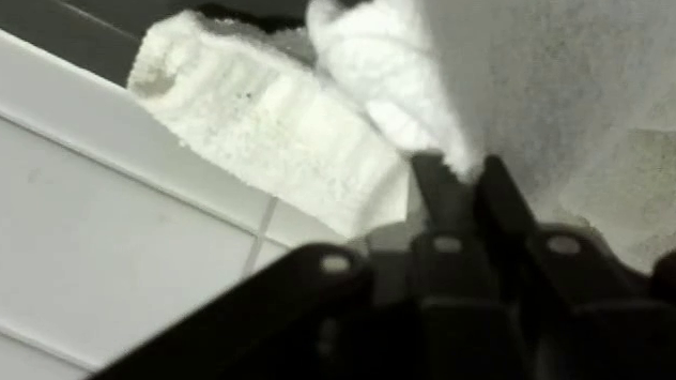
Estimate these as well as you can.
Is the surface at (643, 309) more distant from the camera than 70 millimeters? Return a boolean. true
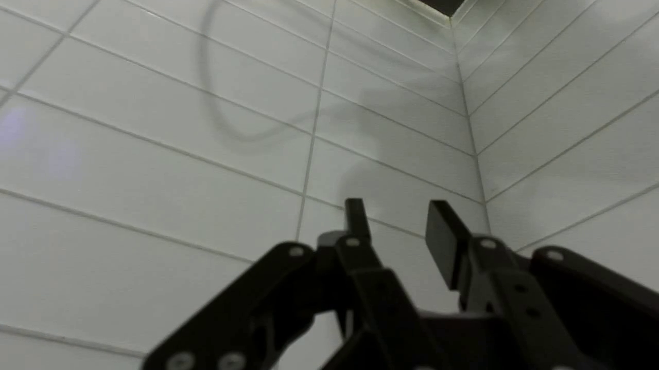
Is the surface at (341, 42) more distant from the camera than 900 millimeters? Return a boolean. false
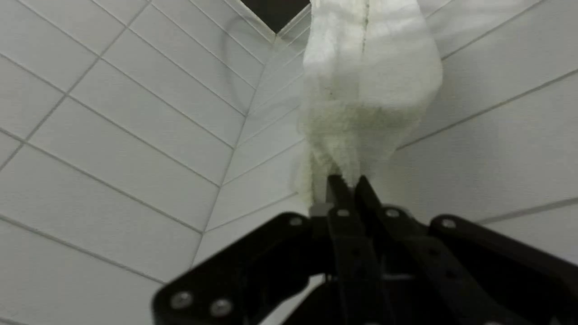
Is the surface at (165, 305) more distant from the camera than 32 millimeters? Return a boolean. true
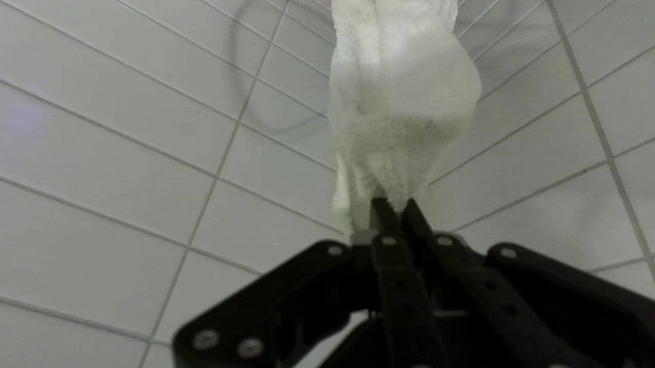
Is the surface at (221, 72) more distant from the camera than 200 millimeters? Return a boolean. true
